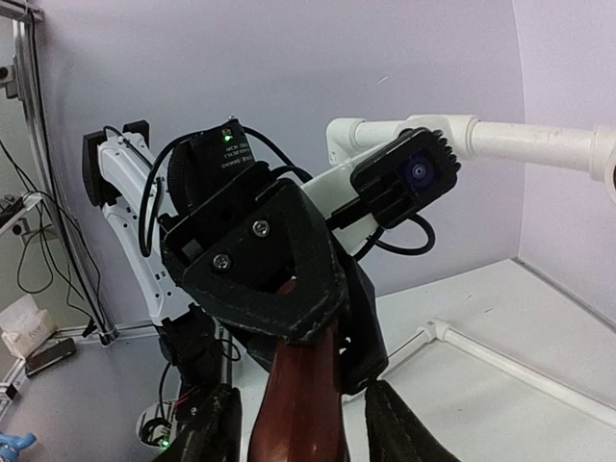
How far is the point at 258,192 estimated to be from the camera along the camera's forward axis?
0.162 meters

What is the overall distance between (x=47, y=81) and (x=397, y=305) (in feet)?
2.869

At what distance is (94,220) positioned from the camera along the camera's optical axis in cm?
60.3

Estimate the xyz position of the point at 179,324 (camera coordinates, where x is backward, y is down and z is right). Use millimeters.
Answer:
(-451, 136, -178)

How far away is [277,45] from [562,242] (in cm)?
74.6

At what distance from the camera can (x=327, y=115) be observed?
0.592m

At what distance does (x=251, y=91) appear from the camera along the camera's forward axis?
1.830 ft

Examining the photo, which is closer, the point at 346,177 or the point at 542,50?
the point at 346,177

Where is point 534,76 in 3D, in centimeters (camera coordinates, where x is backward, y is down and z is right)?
(-56.9, -35.4, 53.2)

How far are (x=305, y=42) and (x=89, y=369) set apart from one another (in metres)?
0.797

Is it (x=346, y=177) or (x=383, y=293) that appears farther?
(x=383, y=293)

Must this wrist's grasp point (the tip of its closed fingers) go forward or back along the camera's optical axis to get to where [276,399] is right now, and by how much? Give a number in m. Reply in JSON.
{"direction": "back", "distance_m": 0.018}

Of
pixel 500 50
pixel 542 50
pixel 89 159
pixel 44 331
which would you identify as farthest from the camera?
pixel 44 331

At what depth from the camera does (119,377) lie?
0.555 metres

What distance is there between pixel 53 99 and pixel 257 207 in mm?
640

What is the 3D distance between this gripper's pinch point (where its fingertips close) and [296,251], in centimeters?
4.8

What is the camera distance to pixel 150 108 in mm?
541

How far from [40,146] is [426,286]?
35.08 inches

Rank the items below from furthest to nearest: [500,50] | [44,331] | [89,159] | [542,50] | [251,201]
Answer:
[44,331] → [500,50] → [542,50] → [89,159] → [251,201]

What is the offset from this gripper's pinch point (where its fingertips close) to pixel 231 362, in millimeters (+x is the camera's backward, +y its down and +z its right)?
(-485, 192, -132)

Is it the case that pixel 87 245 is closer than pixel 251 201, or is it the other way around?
pixel 251 201

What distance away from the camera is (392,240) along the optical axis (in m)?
0.698

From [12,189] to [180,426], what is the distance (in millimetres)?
642

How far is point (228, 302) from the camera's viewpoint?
0.359 ft

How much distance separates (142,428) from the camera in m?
0.429

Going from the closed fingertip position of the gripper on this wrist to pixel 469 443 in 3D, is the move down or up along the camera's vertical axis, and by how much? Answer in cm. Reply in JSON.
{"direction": "down", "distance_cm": 23.2}

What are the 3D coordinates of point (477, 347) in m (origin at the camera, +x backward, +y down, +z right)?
(-0.484, 0.196, 0.299)
